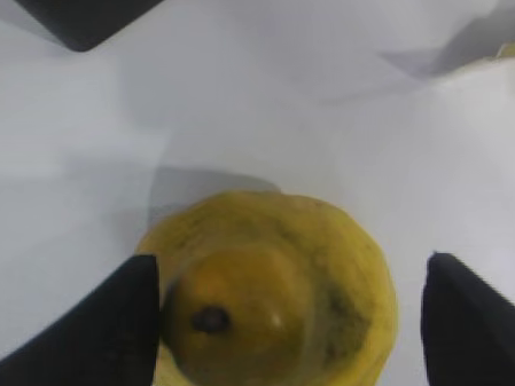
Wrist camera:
how much left or right till im lined up with the pear at column 281, row 314
I need it in cm.
Answer:
It comes to 0.2 centimetres left.
